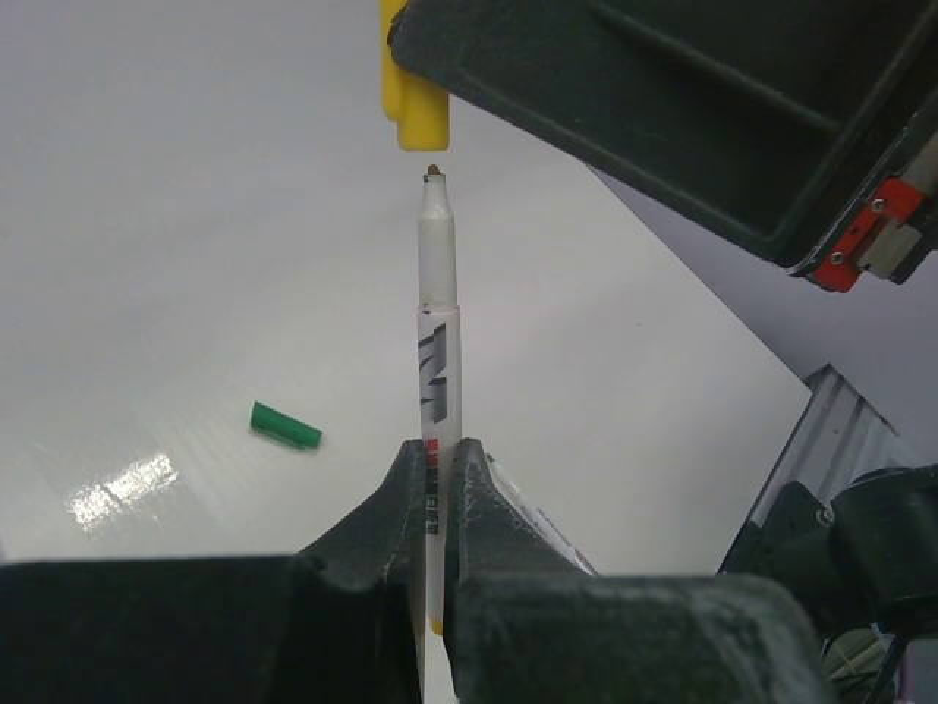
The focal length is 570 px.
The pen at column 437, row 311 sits 4.0 cm from the gripper's fingertips.
